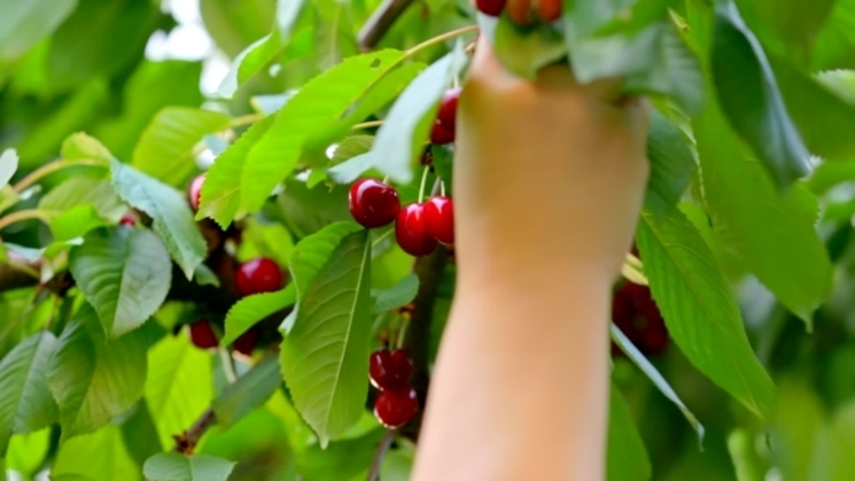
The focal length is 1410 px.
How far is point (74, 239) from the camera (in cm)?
71.3
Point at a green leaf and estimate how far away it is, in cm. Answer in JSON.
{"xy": [762, 219], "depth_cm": 58.9}
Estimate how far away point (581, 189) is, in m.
0.505
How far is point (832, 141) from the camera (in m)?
0.522
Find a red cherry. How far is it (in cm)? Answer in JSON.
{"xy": [374, 203], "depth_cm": 63.0}
